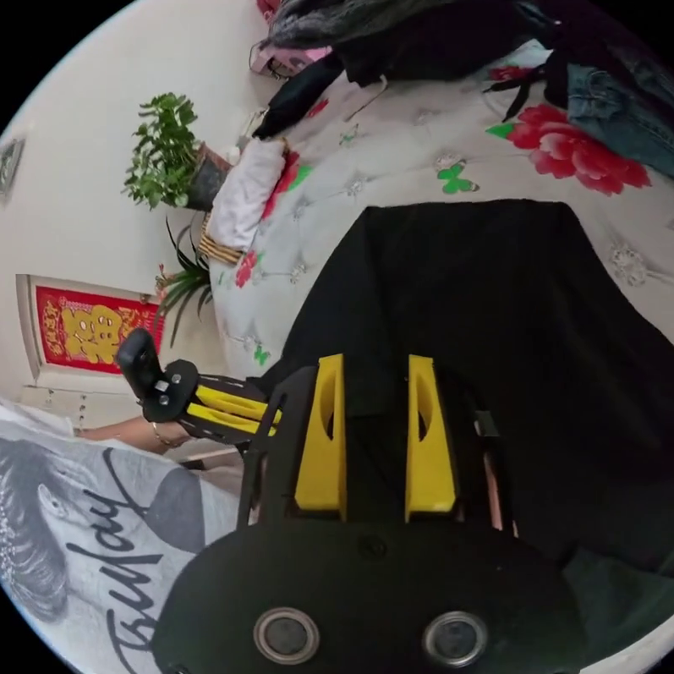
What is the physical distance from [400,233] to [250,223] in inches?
13.96

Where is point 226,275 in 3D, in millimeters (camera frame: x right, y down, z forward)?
(-250, -141, 504)

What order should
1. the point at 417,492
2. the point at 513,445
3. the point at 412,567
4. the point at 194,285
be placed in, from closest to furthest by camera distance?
the point at 412,567
the point at 417,492
the point at 513,445
the point at 194,285

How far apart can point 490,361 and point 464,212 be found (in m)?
0.125

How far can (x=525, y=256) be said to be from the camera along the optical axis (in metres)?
0.130

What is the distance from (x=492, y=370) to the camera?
0.138 meters

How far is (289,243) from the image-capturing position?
34.7cm

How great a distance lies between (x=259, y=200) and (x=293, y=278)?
0.240 metres

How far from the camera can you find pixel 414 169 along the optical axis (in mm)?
215

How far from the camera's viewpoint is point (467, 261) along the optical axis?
16.0 cm

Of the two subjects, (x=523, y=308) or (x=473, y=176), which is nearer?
(x=523, y=308)

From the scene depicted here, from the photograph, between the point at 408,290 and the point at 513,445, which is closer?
the point at 513,445

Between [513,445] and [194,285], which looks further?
[194,285]

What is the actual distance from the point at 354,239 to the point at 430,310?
0.364 ft

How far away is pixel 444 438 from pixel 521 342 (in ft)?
0.361

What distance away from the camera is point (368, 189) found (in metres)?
0.254

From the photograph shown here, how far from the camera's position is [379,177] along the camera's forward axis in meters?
0.247

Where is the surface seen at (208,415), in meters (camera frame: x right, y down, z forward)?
(-0.110, 0.063, 0.178)

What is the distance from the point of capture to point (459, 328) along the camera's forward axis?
0.520 feet

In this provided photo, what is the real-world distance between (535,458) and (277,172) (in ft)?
1.867

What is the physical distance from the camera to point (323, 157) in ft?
1.125

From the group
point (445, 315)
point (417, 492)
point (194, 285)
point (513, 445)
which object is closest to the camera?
point (417, 492)

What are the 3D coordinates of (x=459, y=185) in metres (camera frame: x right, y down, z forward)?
(0.108, -0.144, 0.178)
